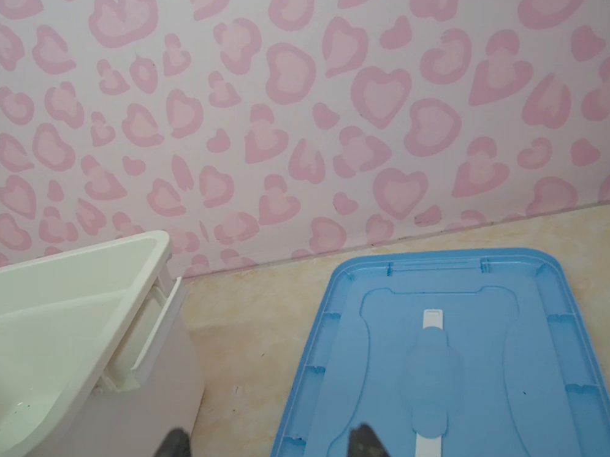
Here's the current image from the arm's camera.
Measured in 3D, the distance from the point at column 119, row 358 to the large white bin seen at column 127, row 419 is 4.8 cm.
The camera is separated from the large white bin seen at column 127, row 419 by 29.3 cm.
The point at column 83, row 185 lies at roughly 63.4 cm from the camera.
